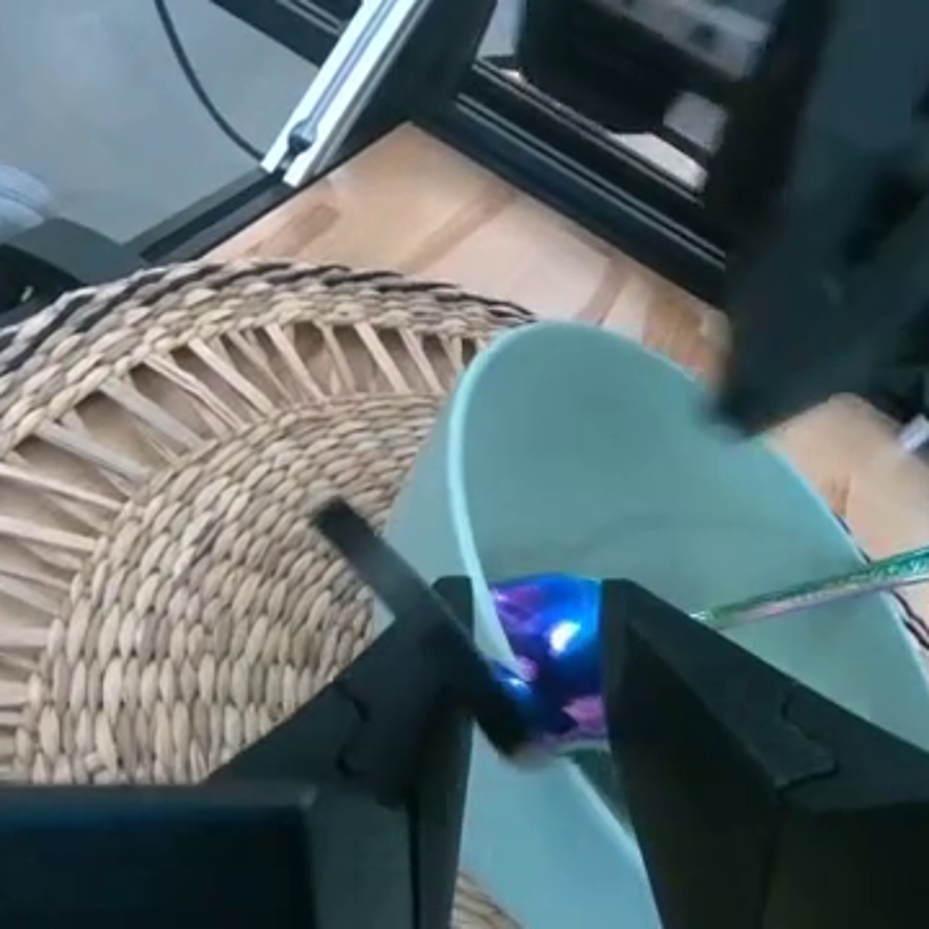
Is my end effector aligned on the bowl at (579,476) inside 0.49 in? -> no
What distance along the pointing axis separates the jaws from the bowl in inches? Leave out the unit. -> 4.2
